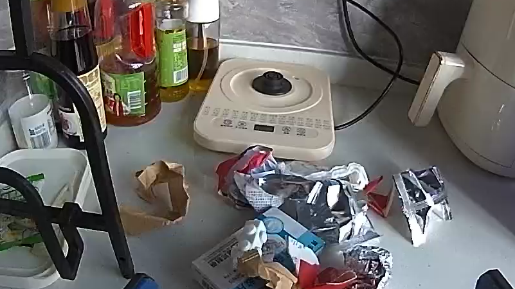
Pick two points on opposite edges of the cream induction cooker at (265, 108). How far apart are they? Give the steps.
Real span ≈ 17.0 cm
Edges: (203, 101), (332, 116)
Span in pixels = √((332 - 203)² + (116 - 101)²) = 130 px
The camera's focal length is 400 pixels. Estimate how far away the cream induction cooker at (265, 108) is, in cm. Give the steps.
Distance = focal length × real span / span in pixels = 400 × 17.0 / 130 = 52.3 cm
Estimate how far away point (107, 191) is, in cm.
24.6
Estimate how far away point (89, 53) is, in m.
0.378
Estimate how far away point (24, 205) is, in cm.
25.7
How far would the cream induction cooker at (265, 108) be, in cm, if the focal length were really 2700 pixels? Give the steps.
Distance = focal length × real span / span in pixels = 2700 × 17.0 / 130 = 353.1 cm
